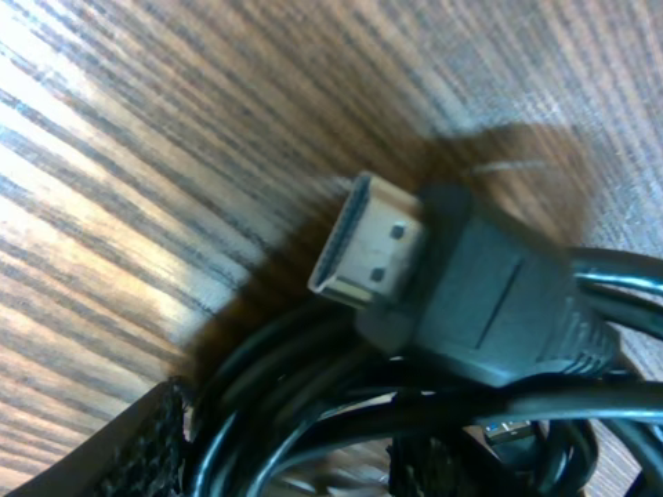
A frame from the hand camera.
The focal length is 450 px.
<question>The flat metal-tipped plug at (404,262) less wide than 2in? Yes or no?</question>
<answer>yes</answer>
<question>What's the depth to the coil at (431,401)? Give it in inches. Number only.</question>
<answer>3</answer>
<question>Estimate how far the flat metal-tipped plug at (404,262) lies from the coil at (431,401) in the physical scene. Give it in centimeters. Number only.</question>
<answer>3</answer>
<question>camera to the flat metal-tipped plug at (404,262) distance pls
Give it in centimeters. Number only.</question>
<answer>6</answer>
